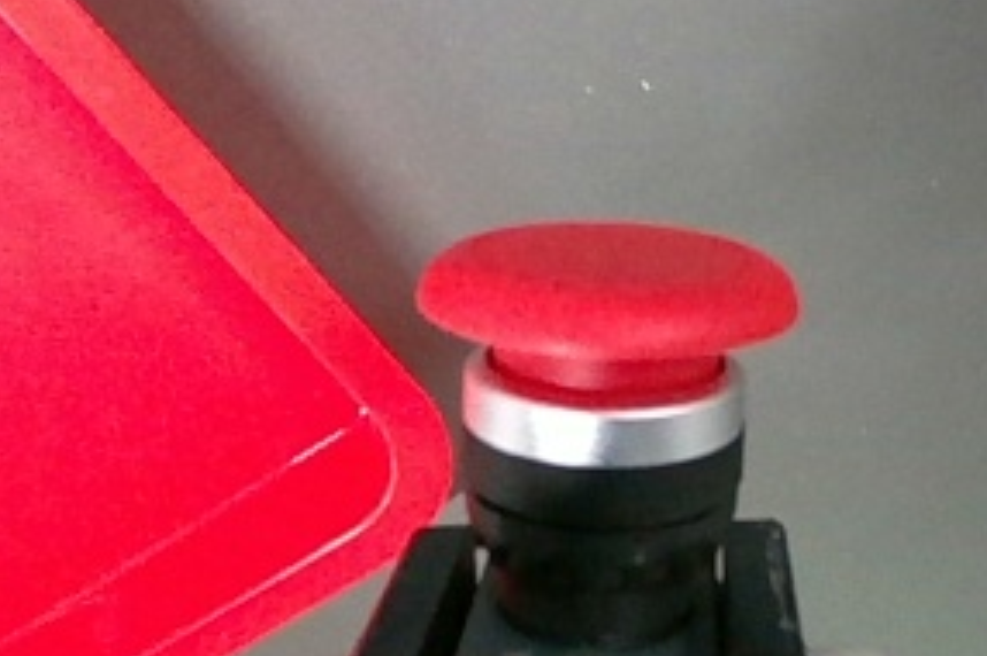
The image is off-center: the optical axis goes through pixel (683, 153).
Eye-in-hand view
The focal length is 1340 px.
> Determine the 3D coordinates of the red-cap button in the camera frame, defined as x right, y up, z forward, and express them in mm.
(-10, -14, 123)
